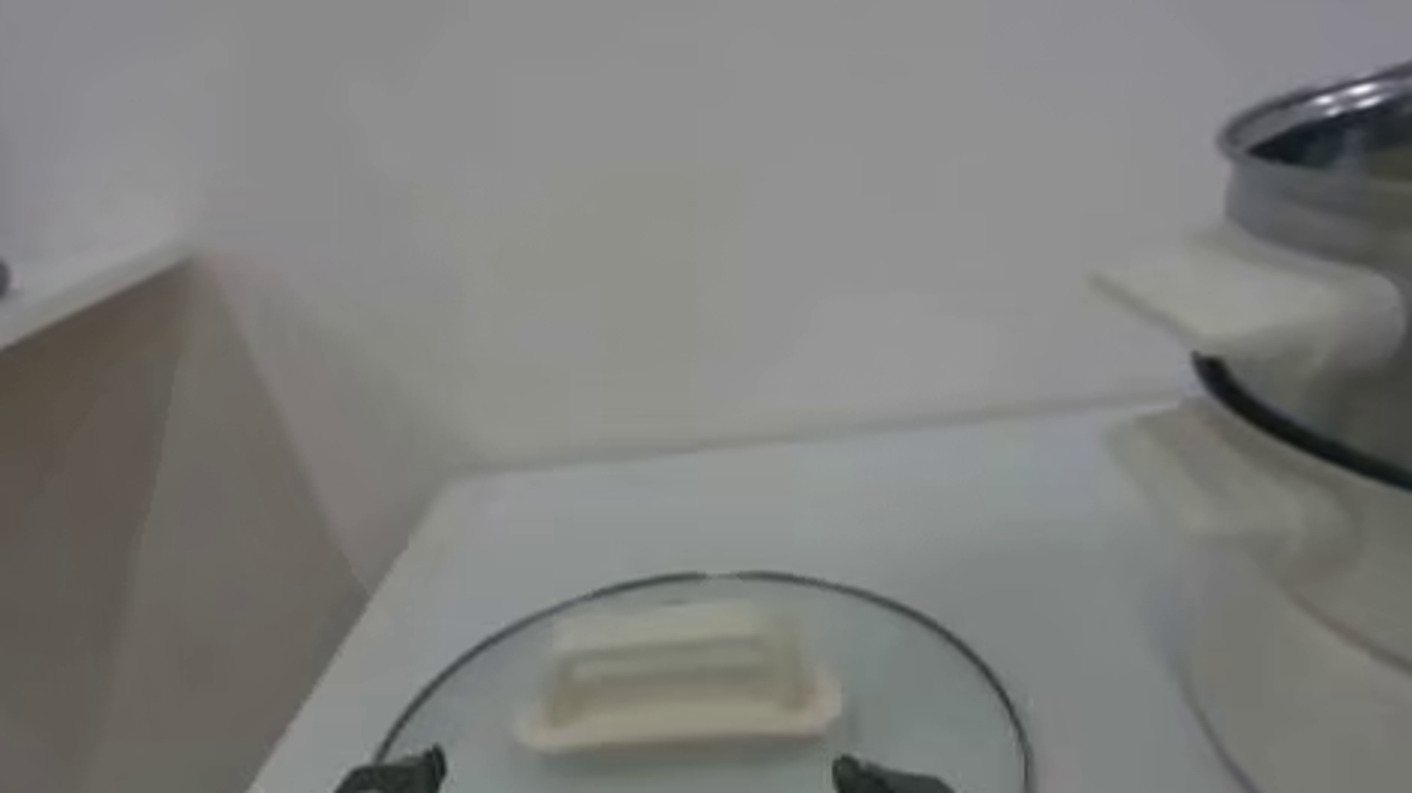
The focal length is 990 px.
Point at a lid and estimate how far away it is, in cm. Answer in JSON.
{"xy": [692, 680], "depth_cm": 39.3}
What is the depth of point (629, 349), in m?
0.700
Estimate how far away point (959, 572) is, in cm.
51.8
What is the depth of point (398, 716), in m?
0.493
